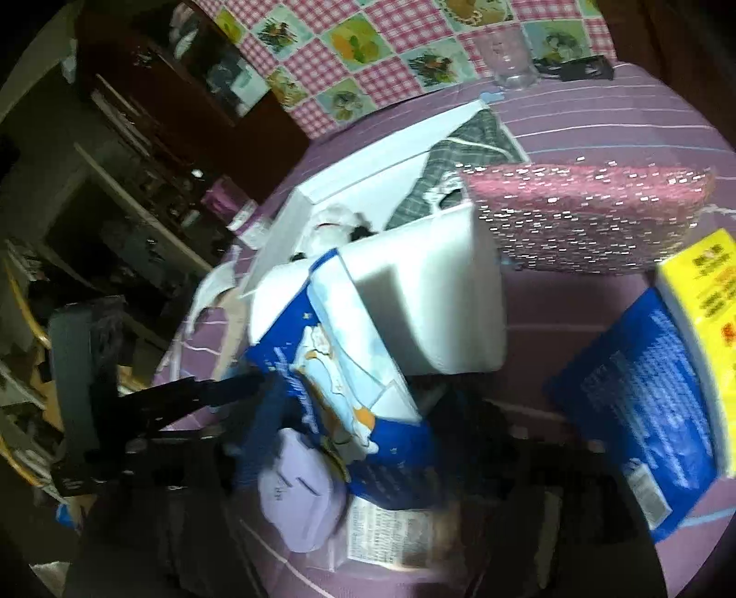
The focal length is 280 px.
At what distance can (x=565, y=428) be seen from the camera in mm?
86

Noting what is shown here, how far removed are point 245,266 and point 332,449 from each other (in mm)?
377

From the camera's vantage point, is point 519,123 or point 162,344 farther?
point 162,344

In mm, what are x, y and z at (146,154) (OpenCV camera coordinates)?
(-1186, -808, 1029)

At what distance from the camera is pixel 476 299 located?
0.09 meters

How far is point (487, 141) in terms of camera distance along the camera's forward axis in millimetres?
145

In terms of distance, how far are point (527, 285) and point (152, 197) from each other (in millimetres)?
2747

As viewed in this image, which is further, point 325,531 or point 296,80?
point 296,80

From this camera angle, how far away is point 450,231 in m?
0.10

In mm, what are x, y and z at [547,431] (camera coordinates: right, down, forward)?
(76, 53, 90)

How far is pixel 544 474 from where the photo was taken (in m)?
0.05

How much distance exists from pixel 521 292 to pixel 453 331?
0.07 m

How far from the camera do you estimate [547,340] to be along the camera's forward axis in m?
0.11

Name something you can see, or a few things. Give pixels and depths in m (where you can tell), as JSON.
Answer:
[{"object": "blue pack", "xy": [644, 414]}, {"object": "yellow pack", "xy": [704, 295]}, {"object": "pink glittery sponge", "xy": [589, 216], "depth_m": 0.070}]

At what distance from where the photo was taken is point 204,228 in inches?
87.52

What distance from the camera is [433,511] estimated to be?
0.09m

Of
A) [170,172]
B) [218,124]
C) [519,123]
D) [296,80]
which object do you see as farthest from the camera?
[170,172]

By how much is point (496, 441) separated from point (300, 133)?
33.18 inches
